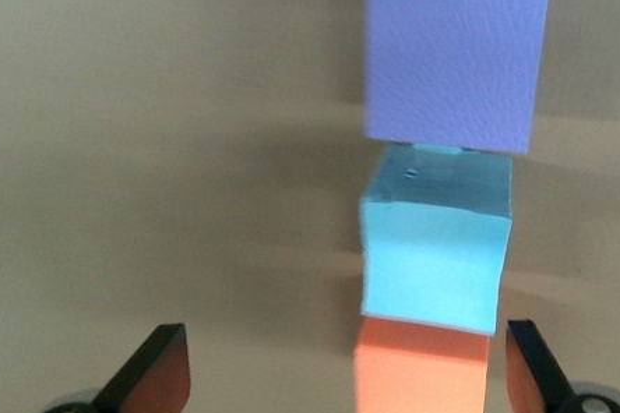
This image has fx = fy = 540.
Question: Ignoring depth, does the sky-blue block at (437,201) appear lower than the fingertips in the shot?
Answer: No.

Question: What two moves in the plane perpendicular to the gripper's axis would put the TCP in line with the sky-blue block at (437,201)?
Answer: Right by 3.2 centimeters, then up by 2.9 centimeters.

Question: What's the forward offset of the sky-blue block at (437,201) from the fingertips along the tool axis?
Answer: 4.6 centimeters.

